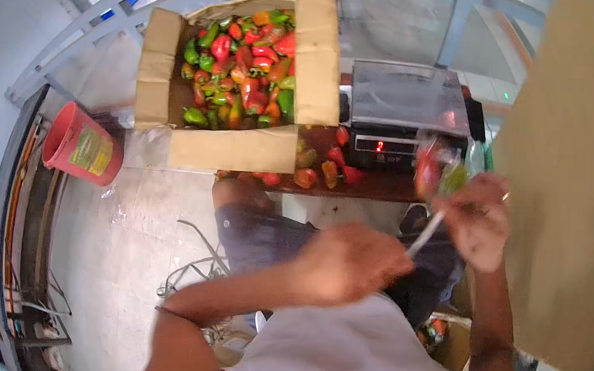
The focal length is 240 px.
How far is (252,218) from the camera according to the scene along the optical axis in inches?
22.88

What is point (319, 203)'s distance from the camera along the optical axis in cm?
111.7

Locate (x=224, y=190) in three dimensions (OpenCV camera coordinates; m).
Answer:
(-0.195, 0.016, 0.631)

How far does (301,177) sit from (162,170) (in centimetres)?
109.6

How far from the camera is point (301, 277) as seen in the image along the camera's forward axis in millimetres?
236

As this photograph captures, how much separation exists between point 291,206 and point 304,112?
2.347 feet

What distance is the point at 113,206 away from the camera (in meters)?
1.357

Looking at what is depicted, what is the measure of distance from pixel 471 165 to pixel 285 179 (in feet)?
1.715

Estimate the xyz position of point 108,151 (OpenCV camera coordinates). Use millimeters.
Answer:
(-1332, -206, 1321)

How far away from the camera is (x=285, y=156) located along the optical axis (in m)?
0.446

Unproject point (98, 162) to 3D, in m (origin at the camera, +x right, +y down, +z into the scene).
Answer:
(-1.386, -0.121, 1.264)

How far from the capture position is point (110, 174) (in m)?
1.428

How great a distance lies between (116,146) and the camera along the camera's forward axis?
1.389 m

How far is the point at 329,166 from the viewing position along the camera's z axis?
0.645 m

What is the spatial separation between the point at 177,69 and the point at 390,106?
22.51 inches

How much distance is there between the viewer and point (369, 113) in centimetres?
59.8
